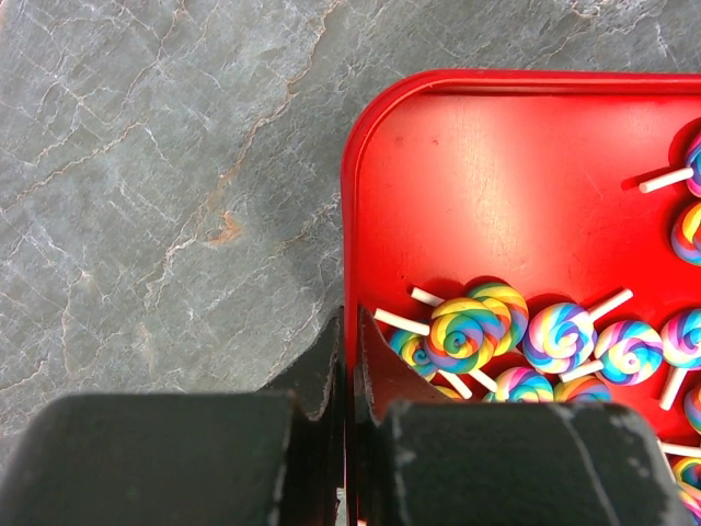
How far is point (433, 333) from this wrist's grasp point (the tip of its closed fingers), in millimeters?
32

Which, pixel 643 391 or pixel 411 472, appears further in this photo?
pixel 643 391

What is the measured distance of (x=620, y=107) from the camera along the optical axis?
0.15m

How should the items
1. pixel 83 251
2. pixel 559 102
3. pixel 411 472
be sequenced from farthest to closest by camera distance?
pixel 83 251
pixel 559 102
pixel 411 472

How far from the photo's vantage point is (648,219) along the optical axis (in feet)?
0.52

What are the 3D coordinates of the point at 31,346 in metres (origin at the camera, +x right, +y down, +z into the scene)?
(-0.177, 0.045, 0.230)

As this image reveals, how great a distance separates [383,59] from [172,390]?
190mm

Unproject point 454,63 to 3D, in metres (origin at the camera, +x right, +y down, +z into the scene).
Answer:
(0.039, -0.080, 0.170)

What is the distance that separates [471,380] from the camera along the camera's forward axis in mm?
174

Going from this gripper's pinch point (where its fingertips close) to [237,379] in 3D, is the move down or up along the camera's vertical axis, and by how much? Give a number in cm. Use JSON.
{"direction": "down", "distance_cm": 3.9}

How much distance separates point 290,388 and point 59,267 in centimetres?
19.6

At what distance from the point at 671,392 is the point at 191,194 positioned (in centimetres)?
22.2

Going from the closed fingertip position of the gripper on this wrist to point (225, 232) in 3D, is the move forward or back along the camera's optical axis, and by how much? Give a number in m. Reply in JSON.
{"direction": "forward", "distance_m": 0.050}

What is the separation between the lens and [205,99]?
187 mm

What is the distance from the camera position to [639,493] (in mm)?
30

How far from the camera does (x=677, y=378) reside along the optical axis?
0.17 meters

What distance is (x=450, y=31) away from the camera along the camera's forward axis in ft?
0.55

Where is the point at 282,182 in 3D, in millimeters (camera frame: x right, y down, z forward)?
(-33, -36, 190)

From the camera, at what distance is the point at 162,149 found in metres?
0.20

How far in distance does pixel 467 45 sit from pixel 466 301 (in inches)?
3.96

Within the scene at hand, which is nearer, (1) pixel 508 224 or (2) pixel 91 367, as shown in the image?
(1) pixel 508 224

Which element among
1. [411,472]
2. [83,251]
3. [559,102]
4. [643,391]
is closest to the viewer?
[411,472]

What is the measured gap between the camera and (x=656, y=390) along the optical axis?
0.17m

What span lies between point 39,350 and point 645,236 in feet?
0.97

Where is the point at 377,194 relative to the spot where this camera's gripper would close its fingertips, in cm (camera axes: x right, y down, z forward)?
(0.9, -4.3, 0.3)

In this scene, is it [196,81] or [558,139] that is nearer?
[558,139]
